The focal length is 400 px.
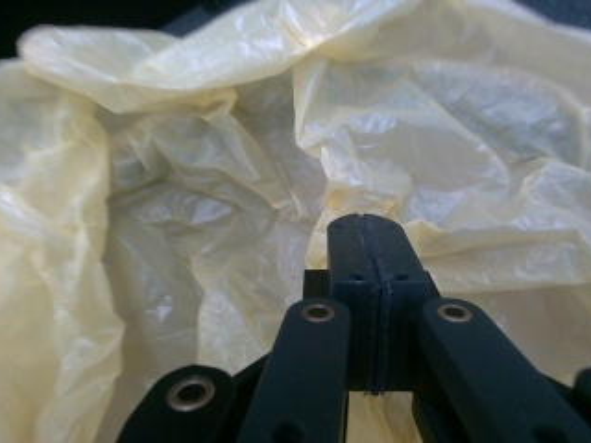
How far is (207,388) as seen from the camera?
2.41 inches

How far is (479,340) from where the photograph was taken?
6.4 cm

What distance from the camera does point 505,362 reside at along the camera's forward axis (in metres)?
0.058

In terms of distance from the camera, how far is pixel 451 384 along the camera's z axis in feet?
0.191

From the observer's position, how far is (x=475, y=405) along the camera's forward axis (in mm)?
51

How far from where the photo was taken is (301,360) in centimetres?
6.2

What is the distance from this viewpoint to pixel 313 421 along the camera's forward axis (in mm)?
50
